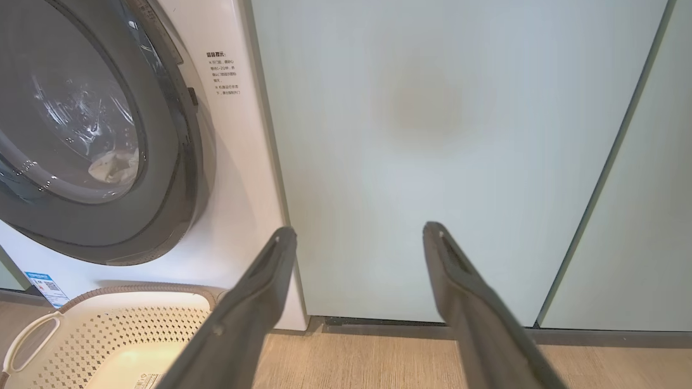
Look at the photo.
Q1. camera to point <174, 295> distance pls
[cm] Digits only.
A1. 57.1

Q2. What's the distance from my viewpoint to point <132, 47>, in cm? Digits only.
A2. 31.7

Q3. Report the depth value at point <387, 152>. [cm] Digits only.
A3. 38.4

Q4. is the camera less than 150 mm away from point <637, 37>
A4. no

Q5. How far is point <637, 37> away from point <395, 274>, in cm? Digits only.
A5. 41.9

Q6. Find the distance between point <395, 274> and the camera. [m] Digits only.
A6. 0.497

